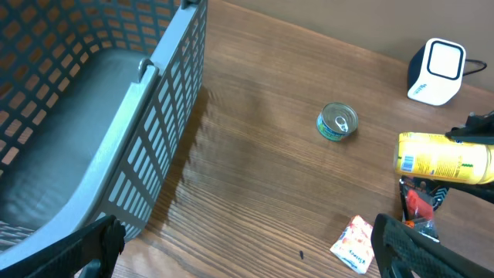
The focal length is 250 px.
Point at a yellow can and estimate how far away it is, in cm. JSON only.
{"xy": [433, 157], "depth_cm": 29.2}
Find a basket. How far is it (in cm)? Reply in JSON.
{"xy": [102, 72], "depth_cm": 49.2}
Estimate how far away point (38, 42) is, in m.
0.387
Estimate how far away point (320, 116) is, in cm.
50.4
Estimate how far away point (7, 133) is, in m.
0.369
